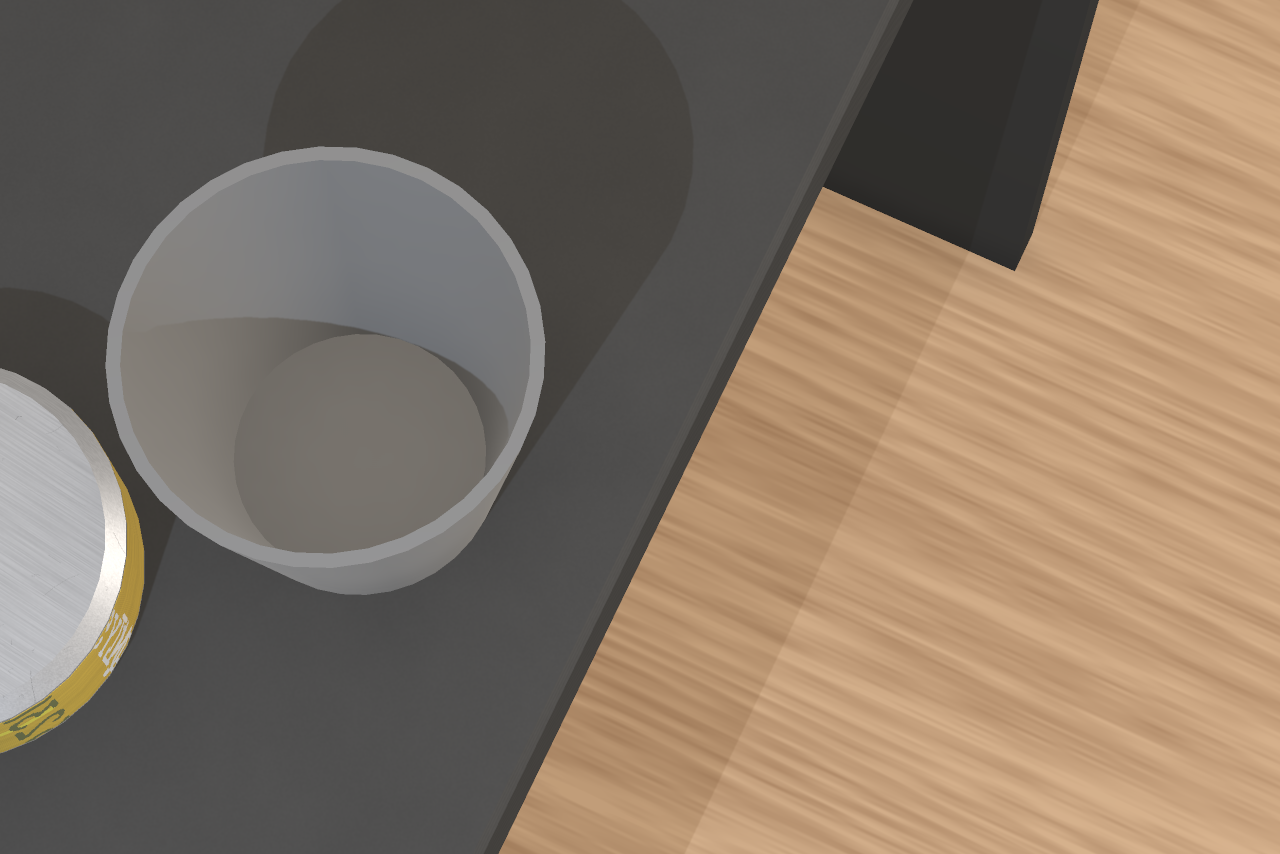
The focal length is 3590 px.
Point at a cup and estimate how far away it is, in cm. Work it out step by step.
Location: (328, 365)
Edge pixels: (130, 266), (520, 448)
Size in pixels = √((520 − 130)² + (448 − 266)²) = 430 px
Physical size ≈ 9.0 cm
Depth = focal length × physical size ÷ size in pixels = 3590 × 9.0 ÷ 430 = 75.1 cm
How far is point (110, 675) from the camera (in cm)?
80.5
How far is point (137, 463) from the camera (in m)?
0.73
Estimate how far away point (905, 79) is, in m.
1.50
